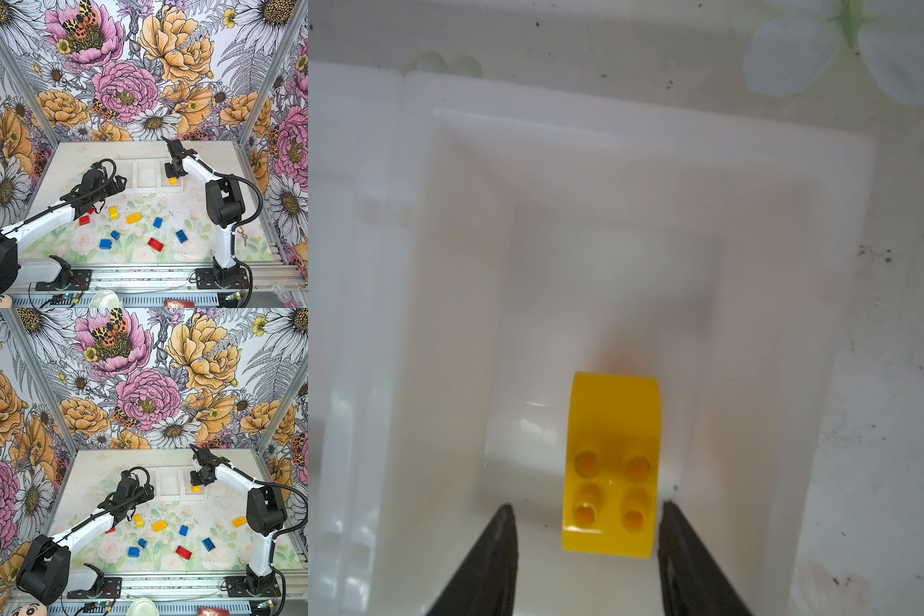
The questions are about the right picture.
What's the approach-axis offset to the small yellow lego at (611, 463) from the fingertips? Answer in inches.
around 1 inch
